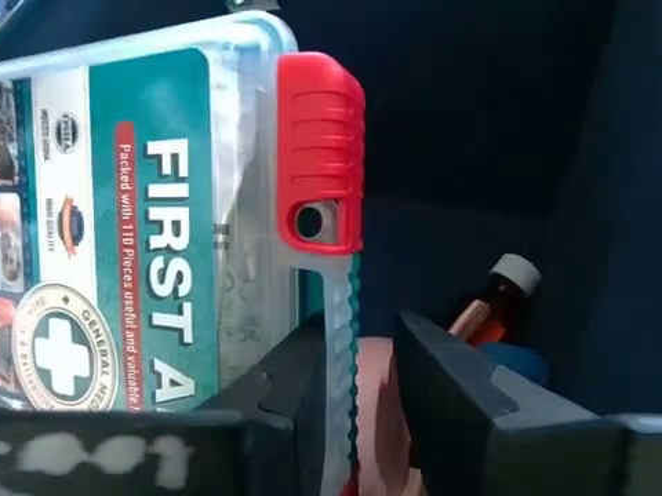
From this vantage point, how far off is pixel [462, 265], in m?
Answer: 0.328 meters.
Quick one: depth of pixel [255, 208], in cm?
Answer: 9.3 centimeters.
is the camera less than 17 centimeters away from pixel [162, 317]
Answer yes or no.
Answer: Yes.
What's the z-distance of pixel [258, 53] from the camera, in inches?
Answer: 3.5 inches.
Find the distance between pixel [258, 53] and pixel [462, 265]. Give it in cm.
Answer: 26.9 centimeters.
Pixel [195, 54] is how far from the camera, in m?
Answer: 0.092 meters.
